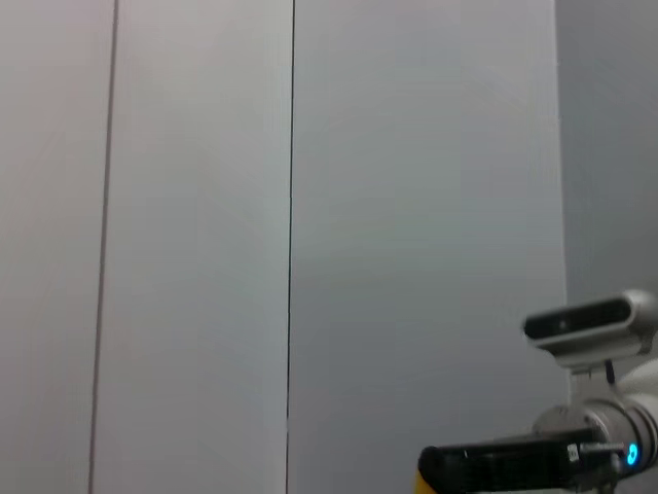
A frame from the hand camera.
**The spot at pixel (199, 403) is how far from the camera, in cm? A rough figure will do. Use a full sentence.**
Seen from the camera, the spot at pixel (199, 403) lies at a depth of 70 centimeters.

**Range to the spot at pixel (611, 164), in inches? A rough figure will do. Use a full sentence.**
Relative to the camera, the spot at pixel (611, 164) sits at a depth of 52 inches.

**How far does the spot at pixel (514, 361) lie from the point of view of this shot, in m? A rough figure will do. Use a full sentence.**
The camera is separated from the spot at pixel (514, 361) by 0.81 meters.

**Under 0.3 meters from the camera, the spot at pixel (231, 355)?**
no

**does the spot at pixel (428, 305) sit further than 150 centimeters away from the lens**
no

